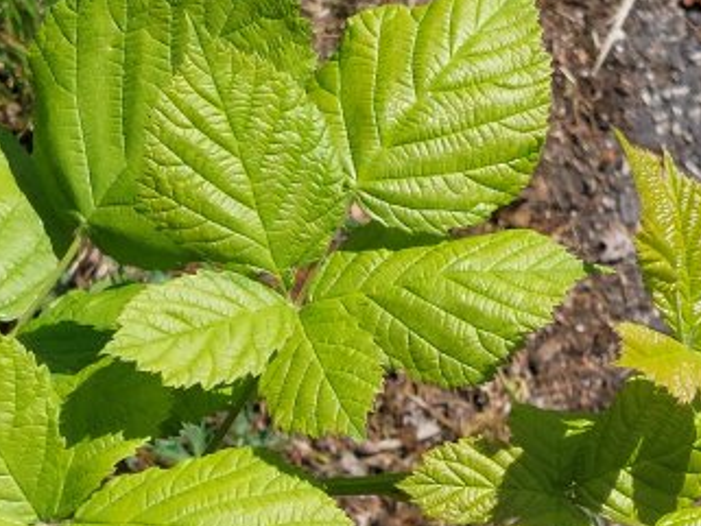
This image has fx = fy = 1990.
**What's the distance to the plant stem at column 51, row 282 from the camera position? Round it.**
Approximately 65 centimetres.

